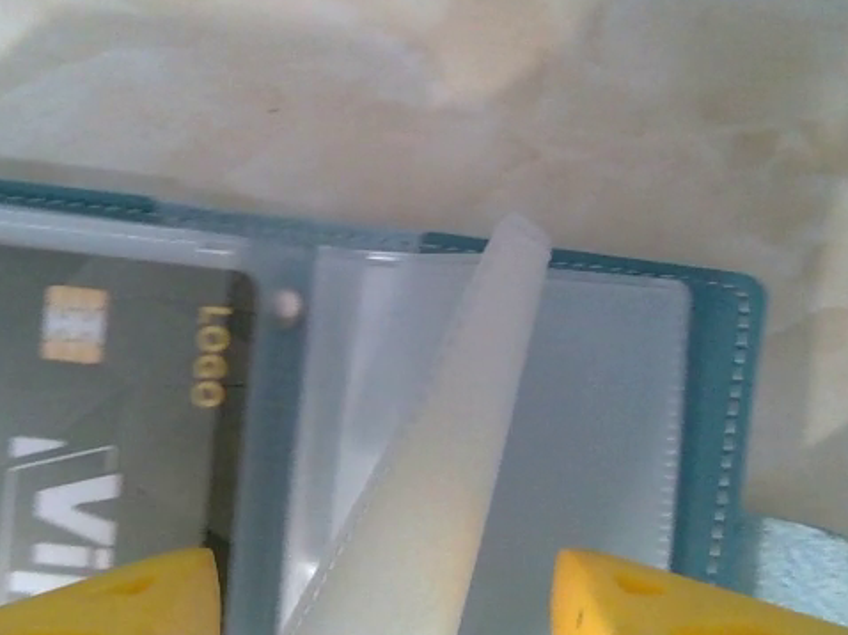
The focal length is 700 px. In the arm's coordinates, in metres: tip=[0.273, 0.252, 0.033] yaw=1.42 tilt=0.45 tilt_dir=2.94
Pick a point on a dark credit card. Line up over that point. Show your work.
Dark credit card: at (48, 423)
Where the gripper would land: (388, 585)
Error right in the image ~ -0.051 m
Error up in the image ~ 0.020 m
Image right, in the arm's axes = (cos(yaw), sin(yaw)) = (cos(1.42), sin(1.42)) = (0.150, 0.989)
Image up, in the arm's axes = (-sin(yaw), cos(yaw)) = (-0.989, 0.150)
Move = error right * image right + error up * image up = -0.051 * (0.150, 0.989) + 0.020 * (-0.989, 0.150) = (-0.027, -0.047) m
New position = tip + move = (0.273, 0.252) + (-0.027, -0.047) = (0.246, 0.205) m
Length of the move = sqrt((-0.027)**2 + (-0.047)**2) = 0.054 m
Lined up already (within 0.02 m)? 0.054 >= 0.02, so no
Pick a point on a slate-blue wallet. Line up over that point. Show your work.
Slate-blue wallet: at (719, 423)
Where the gripper would land: (388, 585)
Error right in the image ~ 0.056 m
Error up in the image ~ 0.019 m
Image right, in the arm's axes = (cos(yaw), sin(yaw)) = (cos(1.42), sin(1.42)) = (0.150, 0.989)
Image up, in the arm's axes = (-sin(yaw), cos(yaw)) = (-0.989, 0.150)
Move = error right * image right + error up * image up = 0.056 * (0.150, 0.989) + 0.019 * (-0.989, 0.150) = (-0.010, 0.058) m
New position = tip + move = (0.273, 0.252) + (-0.010, 0.058) = (0.263, 0.310) m
Length of the move = sqrt((-0.010)**2 + 0.058**2) = 0.059 m
Lined up already (within 0.02 m)? 0.059 >= 0.02, so no
